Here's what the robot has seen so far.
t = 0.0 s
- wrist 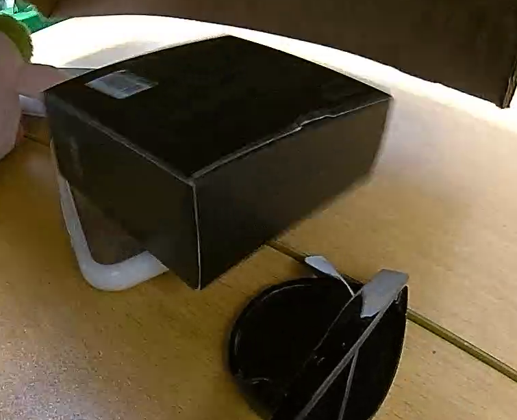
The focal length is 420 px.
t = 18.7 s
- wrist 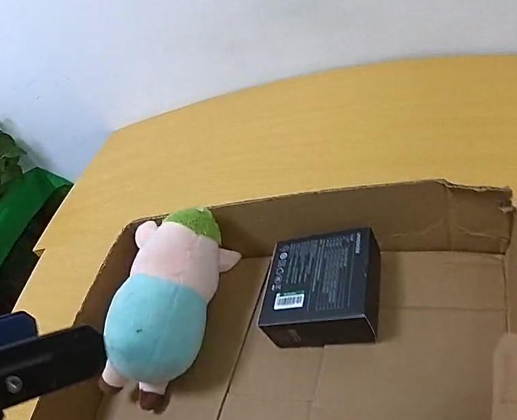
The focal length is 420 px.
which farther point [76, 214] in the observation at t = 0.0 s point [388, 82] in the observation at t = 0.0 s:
point [388, 82] in the observation at t = 0.0 s
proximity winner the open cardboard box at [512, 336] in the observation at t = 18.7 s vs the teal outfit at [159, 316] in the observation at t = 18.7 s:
the open cardboard box
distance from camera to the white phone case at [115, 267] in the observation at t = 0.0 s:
157 millimetres
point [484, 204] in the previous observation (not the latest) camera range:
199 millimetres
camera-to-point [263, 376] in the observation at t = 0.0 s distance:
121 millimetres
